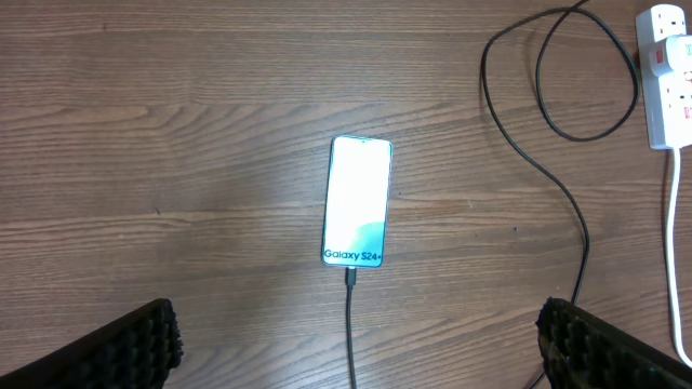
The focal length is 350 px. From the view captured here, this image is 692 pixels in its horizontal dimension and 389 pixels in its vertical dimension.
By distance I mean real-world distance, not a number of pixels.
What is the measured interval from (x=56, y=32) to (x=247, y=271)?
0.34 meters

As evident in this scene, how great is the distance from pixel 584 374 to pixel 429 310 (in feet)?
1.28

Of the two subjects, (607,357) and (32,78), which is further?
(32,78)

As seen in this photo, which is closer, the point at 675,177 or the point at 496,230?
the point at 496,230

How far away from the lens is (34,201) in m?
0.38

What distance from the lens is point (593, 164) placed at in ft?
1.66

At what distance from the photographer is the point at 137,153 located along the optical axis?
0.40 metres

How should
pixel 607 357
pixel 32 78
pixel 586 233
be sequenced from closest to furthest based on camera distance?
pixel 607 357 < pixel 32 78 < pixel 586 233

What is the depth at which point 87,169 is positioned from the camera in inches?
15.25

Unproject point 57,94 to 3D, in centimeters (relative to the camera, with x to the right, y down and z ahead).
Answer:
(-32.0, -11.2, 38.5)

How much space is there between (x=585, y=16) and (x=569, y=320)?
601 millimetres

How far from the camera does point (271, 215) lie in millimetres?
421

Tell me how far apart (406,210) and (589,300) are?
306 mm

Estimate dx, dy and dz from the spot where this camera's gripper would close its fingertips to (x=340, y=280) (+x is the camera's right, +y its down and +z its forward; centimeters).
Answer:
(-0.8, 7.1, 33.8)

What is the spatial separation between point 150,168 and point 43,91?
0.456 ft

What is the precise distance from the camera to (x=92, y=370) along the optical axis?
0.06m

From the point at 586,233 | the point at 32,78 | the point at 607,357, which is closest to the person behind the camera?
the point at 607,357

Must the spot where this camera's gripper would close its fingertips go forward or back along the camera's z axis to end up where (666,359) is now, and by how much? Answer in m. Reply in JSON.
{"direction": "back", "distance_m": 0.031}

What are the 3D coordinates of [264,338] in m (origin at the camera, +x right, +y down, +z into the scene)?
(-0.098, 0.170, 0.415)

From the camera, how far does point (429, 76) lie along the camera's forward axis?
1.523 feet

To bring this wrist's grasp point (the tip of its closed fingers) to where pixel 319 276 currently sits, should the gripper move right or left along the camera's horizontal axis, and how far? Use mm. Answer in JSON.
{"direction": "left", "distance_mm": 32}

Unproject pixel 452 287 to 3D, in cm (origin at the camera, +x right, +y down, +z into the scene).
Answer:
(13.8, 12.2, 46.0)

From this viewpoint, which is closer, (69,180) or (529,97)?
(69,180)

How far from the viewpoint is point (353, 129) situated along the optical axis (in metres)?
0.44

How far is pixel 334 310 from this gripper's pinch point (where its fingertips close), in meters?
0.35

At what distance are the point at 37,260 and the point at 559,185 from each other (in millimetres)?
643

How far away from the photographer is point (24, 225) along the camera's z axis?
375 mm
